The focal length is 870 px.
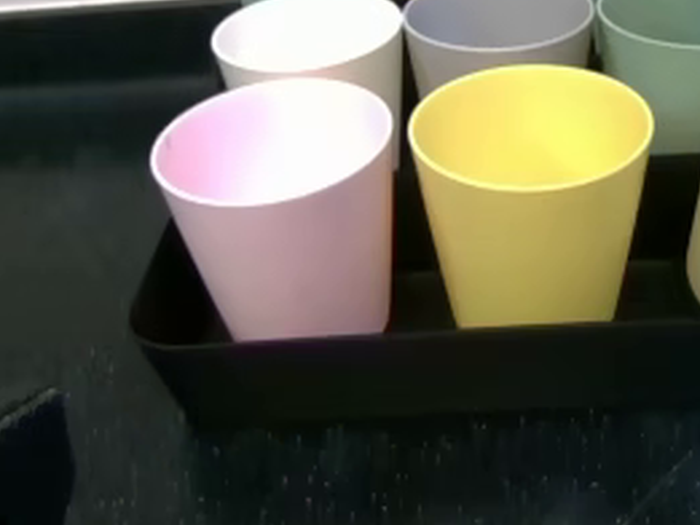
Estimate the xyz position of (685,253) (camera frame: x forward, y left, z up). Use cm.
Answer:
(33.0, -13.1, 0.3)

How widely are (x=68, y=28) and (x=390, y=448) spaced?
331 millimetres

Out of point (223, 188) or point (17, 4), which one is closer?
point (223, 188)

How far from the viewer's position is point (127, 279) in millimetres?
378

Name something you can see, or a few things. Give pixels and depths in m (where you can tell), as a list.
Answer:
- yellow cup [532, 183]
- black tray [535, 365]: 0.269 m
- pink cup [280, 196]

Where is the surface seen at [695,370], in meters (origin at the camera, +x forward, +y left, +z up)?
(0.266, -0.108, -0.034)

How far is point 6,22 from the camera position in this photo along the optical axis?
498 mm

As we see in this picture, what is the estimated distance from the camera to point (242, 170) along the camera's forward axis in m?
0.303

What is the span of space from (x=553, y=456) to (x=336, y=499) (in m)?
0.069

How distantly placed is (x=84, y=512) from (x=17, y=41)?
0.316 m

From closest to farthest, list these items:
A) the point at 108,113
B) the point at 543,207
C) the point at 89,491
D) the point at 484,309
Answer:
1. the point at 543,207
2. the point at 484,309
3. the point at 89,491
4. the point at 108,113

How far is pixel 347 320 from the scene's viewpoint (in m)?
0.281

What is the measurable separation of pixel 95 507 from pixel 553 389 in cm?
14.8

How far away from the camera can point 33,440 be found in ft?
0.316

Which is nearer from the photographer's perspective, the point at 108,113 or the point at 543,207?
the point at 543,207

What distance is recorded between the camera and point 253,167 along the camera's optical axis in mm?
305

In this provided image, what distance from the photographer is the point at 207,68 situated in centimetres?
50.4

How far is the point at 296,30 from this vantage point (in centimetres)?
36.0
